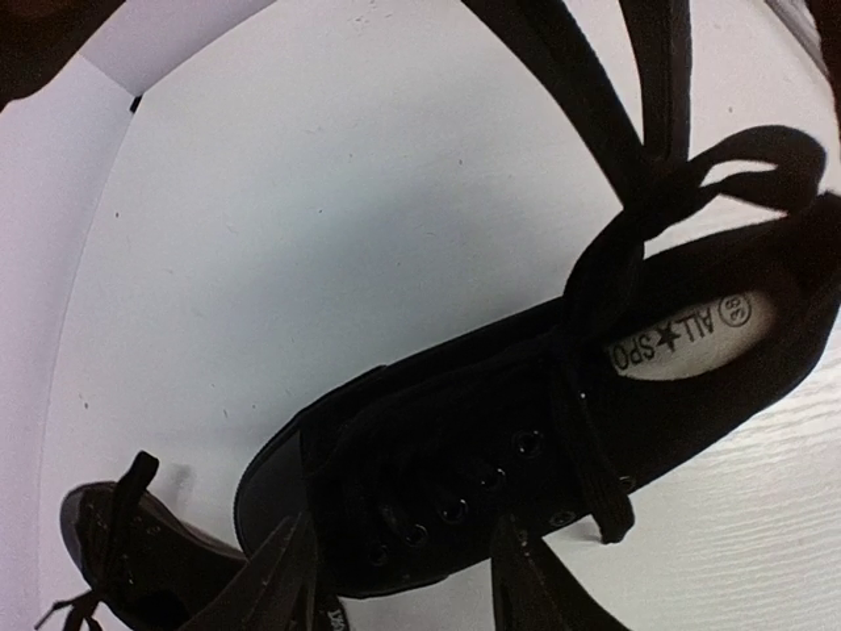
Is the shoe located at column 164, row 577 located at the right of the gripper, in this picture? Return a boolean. False
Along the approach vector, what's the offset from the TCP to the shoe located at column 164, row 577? ~2.9cm
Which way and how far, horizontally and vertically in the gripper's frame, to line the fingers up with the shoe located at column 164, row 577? 11.5cm left, then 9.7cm down
